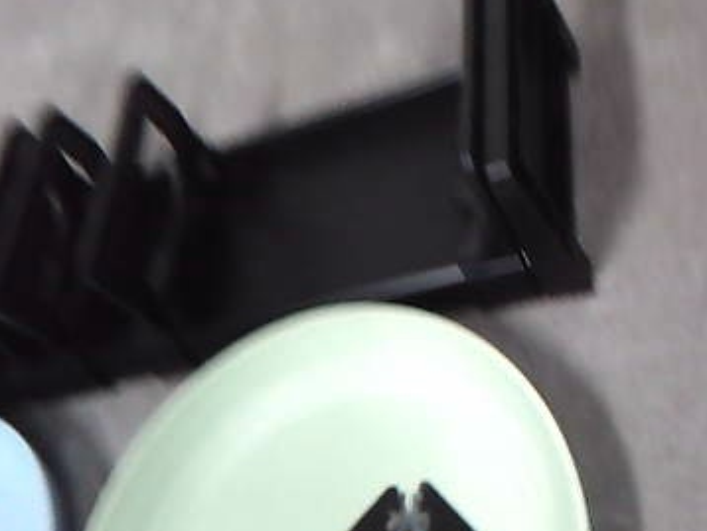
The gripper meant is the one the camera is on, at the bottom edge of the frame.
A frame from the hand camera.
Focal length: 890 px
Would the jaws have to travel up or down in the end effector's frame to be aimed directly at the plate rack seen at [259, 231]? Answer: Down.
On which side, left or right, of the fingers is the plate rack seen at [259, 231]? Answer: Left.
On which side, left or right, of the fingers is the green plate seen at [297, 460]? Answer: Left.
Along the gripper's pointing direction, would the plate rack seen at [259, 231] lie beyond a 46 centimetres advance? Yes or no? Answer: No.
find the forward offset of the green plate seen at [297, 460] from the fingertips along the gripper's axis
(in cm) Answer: 19.4 centimetres.
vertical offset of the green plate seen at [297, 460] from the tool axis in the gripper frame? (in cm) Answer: 10.0 centimetres down.
